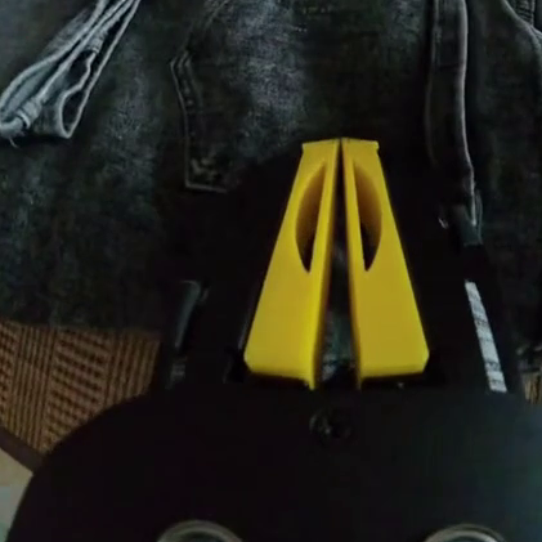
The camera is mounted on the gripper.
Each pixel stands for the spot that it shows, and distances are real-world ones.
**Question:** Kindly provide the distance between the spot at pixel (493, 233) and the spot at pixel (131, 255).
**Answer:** 20.0 centimeters

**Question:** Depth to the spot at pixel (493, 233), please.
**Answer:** 16.3 centimeters

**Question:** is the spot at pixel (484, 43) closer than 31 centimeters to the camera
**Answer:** yes

